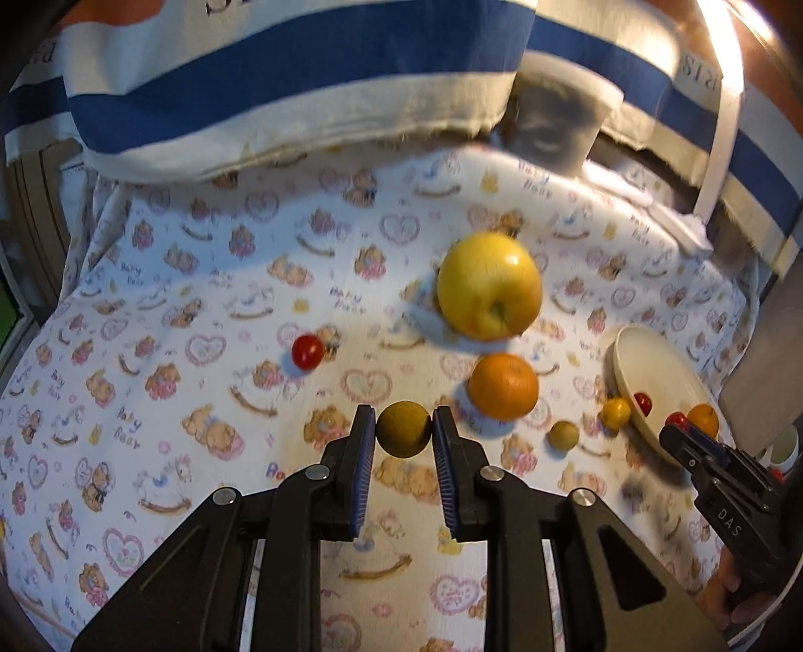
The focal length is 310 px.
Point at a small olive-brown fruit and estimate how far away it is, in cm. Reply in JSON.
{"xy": [404, 429], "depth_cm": 11.2}
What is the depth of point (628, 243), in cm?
24.1
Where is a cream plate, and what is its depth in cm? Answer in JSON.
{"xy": [653, 361], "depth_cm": 29.1}
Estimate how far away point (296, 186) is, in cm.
23.9
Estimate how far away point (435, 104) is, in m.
0.163
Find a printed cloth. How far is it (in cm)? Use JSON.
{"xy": [201, 281], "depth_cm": 26.0}
